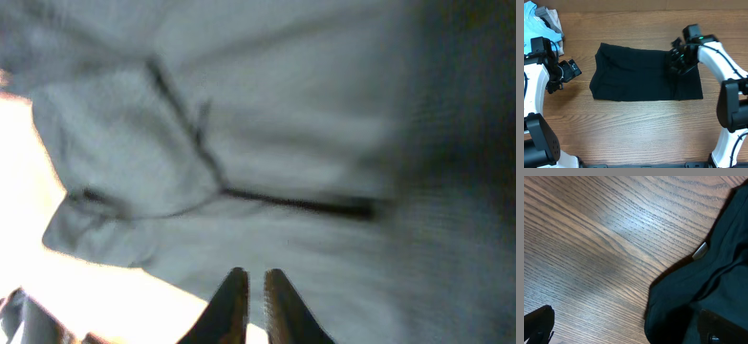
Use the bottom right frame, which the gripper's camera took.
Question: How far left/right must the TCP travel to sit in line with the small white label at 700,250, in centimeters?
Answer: right 10.0 cm

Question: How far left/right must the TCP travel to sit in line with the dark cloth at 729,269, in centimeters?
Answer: right 14.8 cm

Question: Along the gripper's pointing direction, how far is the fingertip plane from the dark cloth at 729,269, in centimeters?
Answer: 11.9 cm

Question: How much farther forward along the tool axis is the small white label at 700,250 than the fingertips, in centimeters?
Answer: 11.8 cm

